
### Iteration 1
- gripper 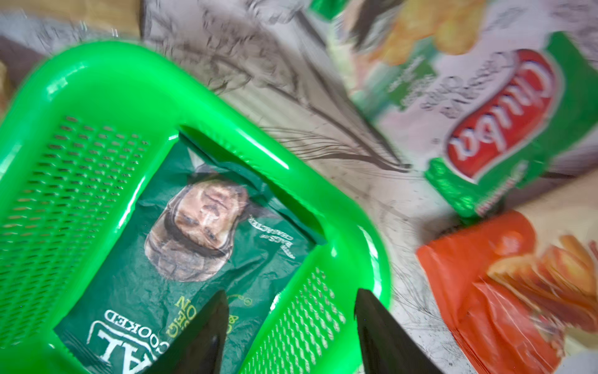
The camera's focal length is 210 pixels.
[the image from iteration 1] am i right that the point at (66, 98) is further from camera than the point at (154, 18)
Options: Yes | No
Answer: No

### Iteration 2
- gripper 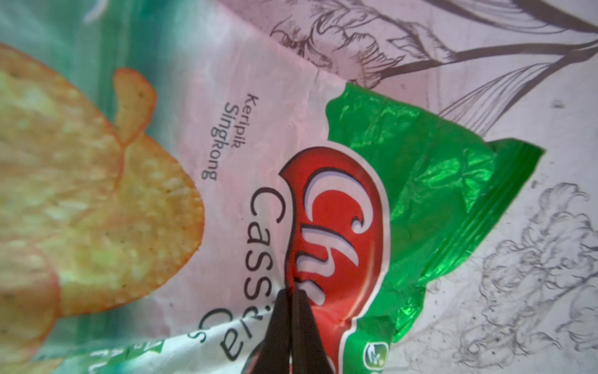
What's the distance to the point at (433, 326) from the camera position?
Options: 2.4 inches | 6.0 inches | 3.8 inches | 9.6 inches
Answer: 6.0 inches
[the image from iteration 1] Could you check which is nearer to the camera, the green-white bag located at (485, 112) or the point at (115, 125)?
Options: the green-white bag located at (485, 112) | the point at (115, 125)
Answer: the point at (115, 125)
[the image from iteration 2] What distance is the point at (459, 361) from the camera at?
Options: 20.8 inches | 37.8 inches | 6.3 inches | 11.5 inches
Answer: 6.3 inches
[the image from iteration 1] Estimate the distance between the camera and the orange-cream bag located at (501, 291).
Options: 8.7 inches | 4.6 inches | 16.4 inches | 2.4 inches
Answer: 8.7 inches
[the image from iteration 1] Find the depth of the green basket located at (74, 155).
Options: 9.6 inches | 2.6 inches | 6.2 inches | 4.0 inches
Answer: 6.2 inches
